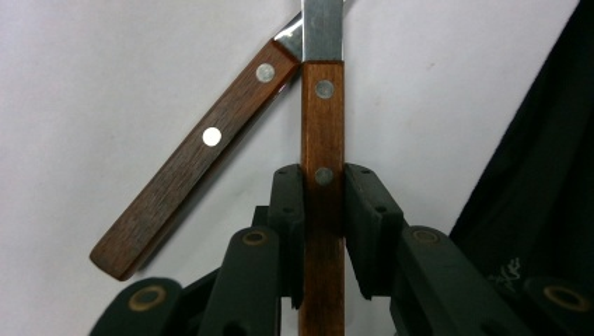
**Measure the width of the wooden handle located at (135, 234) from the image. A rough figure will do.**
Roughly 13 millimetres.

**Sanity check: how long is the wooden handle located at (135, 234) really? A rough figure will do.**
Roughly 95 millimetres.

